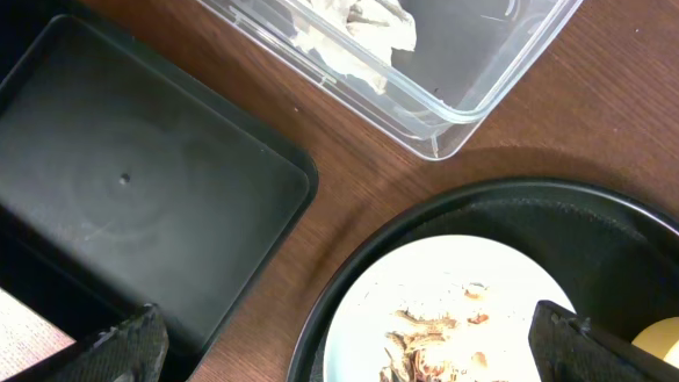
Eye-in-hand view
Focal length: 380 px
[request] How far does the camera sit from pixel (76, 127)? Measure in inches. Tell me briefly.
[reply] In camera coordinates, pixel (76, 127) has a depth of 12.0 in.
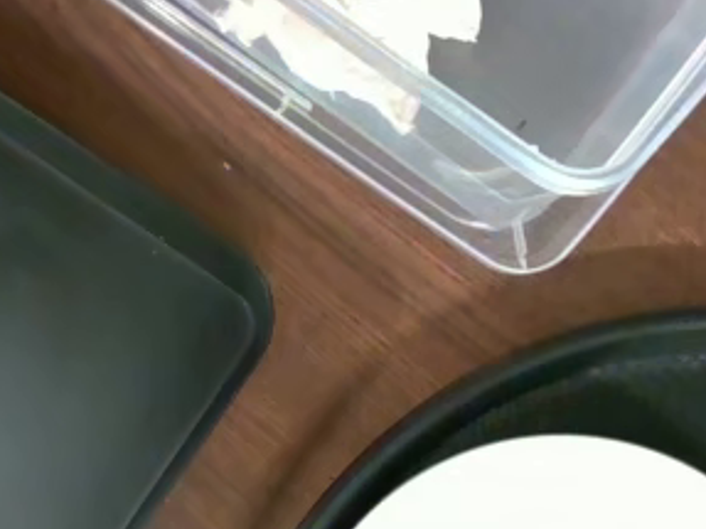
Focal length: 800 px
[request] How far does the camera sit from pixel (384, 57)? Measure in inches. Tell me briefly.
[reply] In camera coordinates, pixel (384, 57) has a depth of 7.5 in.
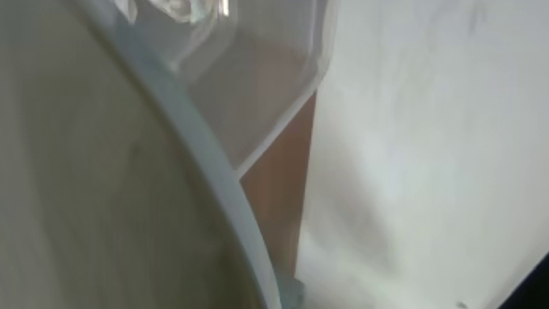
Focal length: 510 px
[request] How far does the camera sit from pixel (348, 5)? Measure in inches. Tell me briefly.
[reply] In camera coordinates, pixel (348, 5) has a depth of 23.6 in.
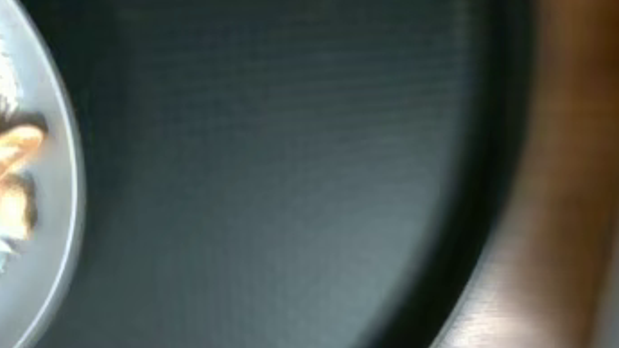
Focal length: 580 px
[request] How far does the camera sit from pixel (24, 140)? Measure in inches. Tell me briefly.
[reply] In camera coordinates, pixel (24, 140) has a depth of 7.1 in.
